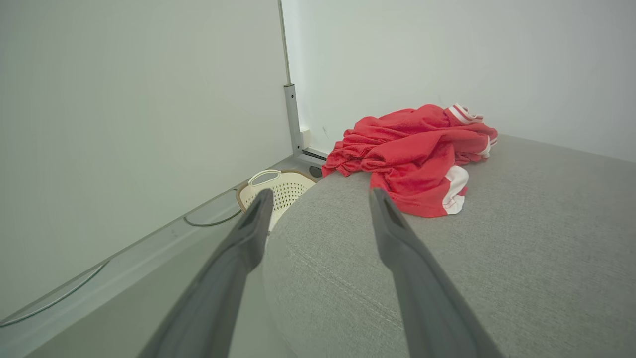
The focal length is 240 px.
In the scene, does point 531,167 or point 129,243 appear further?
point 129,243

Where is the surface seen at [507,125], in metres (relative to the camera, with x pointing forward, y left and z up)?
(0.611, -0.493, 0.171)

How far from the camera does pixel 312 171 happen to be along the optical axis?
104.0cm

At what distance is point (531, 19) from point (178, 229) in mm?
1079

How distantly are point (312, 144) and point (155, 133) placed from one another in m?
0.647

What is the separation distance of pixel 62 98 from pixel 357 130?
0.562 meters

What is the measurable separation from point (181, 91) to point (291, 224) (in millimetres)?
512

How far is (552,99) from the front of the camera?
0.532 m

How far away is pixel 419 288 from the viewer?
0.219ft

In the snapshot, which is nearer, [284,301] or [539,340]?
[539,340]

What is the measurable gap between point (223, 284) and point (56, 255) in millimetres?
678

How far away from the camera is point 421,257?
0.073 meters

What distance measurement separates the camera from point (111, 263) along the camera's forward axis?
60.4 cm

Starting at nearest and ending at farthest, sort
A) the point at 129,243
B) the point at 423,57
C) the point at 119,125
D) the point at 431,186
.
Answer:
1. the point at 431,186
2. the point at 119,125
3. the point at 129,243
4. the point at 423,57

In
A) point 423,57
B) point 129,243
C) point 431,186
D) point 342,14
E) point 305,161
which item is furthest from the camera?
point 305,161

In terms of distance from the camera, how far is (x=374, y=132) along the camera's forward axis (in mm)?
403

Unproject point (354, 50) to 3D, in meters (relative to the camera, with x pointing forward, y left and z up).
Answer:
(0.794, -0.117, 0.468)

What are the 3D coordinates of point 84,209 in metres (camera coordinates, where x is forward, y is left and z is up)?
(0.499, 0.514, -0.043)

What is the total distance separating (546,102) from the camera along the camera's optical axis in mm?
542

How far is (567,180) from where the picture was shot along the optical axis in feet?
1.031

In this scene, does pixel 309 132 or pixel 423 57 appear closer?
pixel 423 57

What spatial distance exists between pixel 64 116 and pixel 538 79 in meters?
1.020

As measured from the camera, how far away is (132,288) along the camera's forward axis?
1.960 feet
